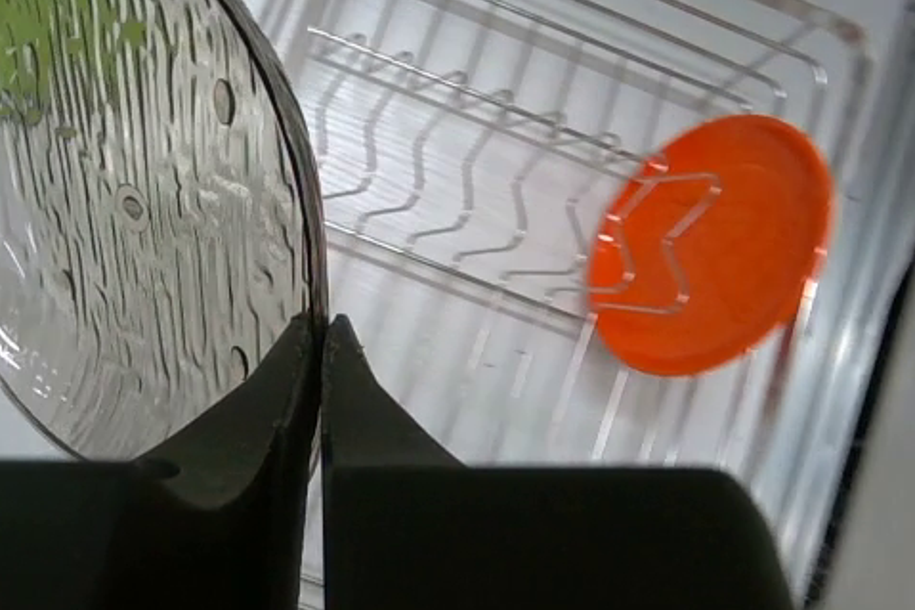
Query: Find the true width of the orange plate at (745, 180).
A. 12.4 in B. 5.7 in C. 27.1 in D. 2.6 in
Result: B. 5.7 in
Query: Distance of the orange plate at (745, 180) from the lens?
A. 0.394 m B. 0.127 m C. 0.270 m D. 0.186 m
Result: A. 0.394 m
